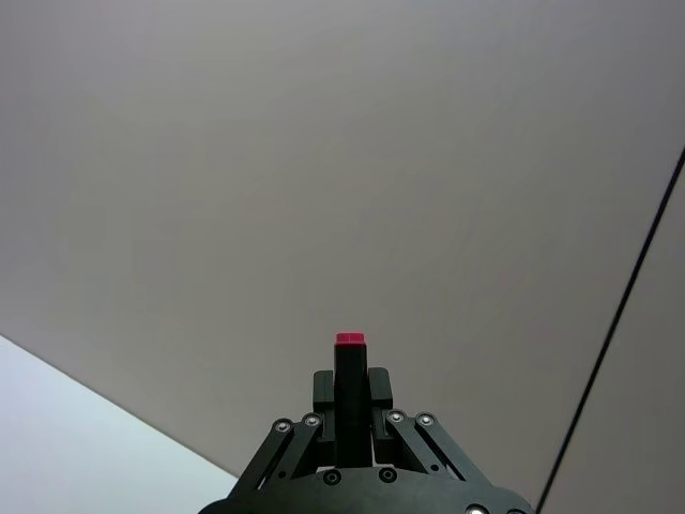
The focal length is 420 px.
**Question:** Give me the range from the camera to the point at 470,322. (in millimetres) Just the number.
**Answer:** 366

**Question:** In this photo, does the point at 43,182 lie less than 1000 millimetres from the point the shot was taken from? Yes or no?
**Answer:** Yes.

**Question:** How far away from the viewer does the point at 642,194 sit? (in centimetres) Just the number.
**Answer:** 31.2

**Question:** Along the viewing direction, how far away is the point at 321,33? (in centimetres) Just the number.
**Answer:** 38.9

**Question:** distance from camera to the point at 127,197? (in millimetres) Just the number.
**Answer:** 482

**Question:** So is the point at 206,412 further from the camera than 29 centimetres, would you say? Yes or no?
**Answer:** Yes.

